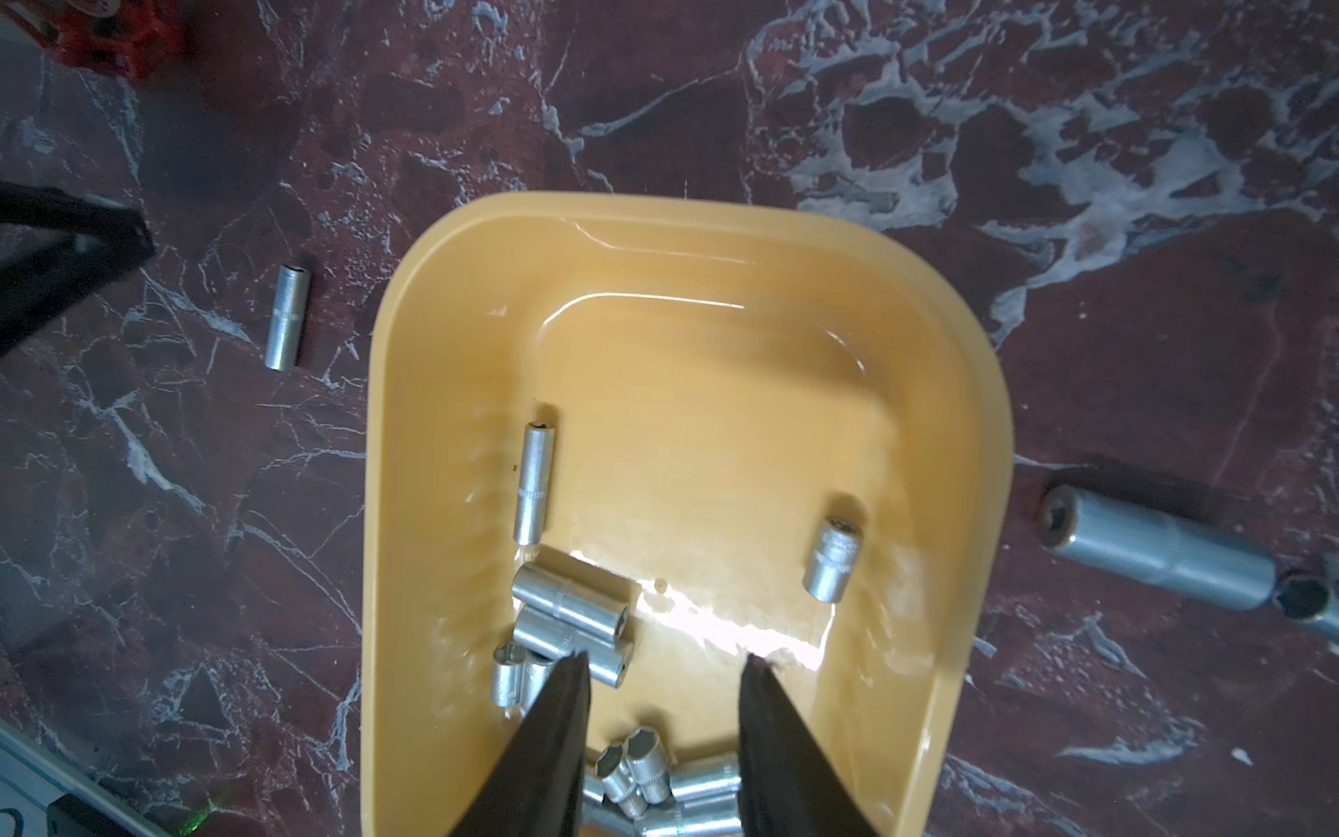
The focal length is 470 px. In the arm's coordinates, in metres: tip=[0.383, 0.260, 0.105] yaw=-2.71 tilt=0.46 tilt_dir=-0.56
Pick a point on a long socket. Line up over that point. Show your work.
Long socket: pixel (1160, 554)
Going straight down, the gripper lands at: (723, 533)
Error right in the image ≈ 0.124 m
Error up in the image ≈ 0.011 m (measured in the arm's xy plane; from this camera angle, the point appears below the landing spot)
Image right, in the arm's axes = (cos(yaw), sin(yaw)) = (cos(-2.71), sin(-2.71)) = (-0.908, -0.418)
Image up, in the arm's axes = (-sin(yaw), cos(yaw)) = (0.418, -0.908)
Move = error right * image right + error up * image up = 0.124 * (-0.908, -0.418) + 0.011 * (0.418, -0.908) = (-0.108, -0.062) m
Goal = tip + move = (0.383, 0.260) + (-0.108, -0.062) = (0.275, 0.198) m
Distance to move = sqrt((-0.108)^2 + (-0.062)^2) = 0.125 m
Lined up before the move (within 0.02 m)? 0.125 >= 0.02, so no
